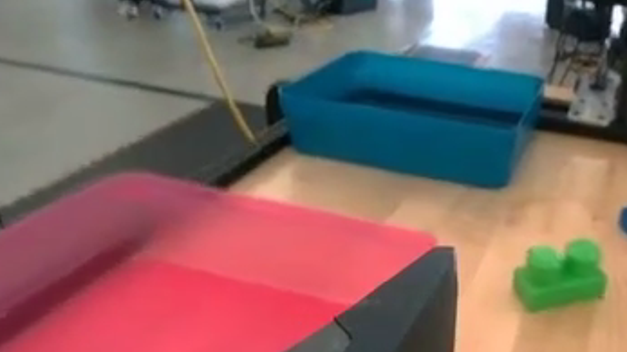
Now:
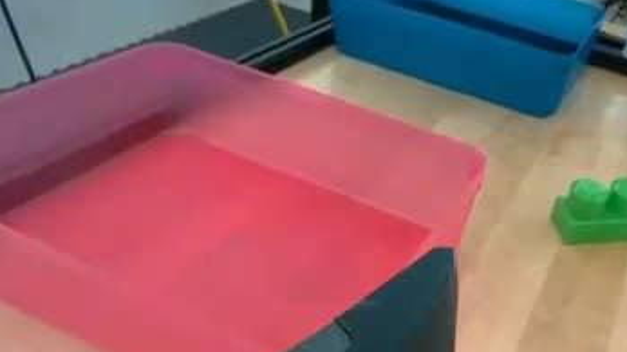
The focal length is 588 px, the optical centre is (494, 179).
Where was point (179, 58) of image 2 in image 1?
[137, 187]
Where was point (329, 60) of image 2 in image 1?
[287, 161]
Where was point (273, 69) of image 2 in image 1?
[234, 177]
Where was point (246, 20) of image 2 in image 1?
[206, 123]
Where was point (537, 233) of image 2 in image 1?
[500, 306]
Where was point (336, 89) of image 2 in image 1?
[295, 190]
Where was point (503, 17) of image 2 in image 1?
[450, 97]
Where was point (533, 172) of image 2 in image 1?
[493, 245]
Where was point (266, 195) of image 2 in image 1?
[233, 307]
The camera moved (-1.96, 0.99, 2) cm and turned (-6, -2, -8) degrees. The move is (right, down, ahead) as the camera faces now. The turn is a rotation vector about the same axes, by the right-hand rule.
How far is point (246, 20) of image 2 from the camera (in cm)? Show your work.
Match in image 1: (206, 123)
Lens distortion: small
Without the rotation = (206, 123) rotated by (6, 2, 8) degrees = (241, 23)
Shift in x = 241 - 246 = -5 px, too small to triangulate
Depth ~ 260.5 cm
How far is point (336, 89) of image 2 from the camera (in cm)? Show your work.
Match in image 1: (295, 190)
Lens distortion: small
Without the rotation = (295, 190) rotated by (6, 2, 8) degrees = (321, 102)
Shift in x = 321 - 336 = -15 px
Pixels from centre = 321 - 494 = -173 px
Depth = (focal length * move right - pixels from centre * move ahead) / shift = (588 * (-1.96) - (-173) * 2) / (-15) = (-1152.48 - (-346)) / (-15) = -806.48 / (-15) = 53.8 cm
